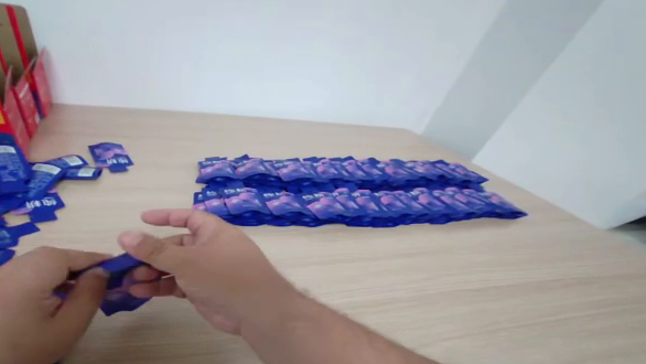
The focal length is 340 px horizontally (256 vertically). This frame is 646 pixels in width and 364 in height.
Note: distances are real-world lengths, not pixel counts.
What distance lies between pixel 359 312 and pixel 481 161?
3.322 ft

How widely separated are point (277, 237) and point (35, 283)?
344 millimetres

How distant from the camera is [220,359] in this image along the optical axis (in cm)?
28.5

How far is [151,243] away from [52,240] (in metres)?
0.269

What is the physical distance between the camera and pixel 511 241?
632 millimetres

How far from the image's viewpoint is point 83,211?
1.455ft

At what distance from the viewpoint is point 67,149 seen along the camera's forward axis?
1.979ft

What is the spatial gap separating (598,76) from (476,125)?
0.293 meters

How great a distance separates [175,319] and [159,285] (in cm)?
11.6

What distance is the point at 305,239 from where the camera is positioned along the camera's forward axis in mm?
512

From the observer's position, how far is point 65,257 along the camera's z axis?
19.8cm

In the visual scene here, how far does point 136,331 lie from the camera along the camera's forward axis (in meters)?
0.286

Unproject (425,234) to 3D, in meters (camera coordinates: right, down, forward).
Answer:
(0.163, 0.118, 0.598)

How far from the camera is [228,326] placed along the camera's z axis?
217 mm

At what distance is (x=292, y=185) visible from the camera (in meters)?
0.641

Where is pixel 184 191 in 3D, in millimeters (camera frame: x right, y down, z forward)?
(-237, 19, 562)

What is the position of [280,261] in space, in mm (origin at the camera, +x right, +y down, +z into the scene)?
(-56, 138, 434)
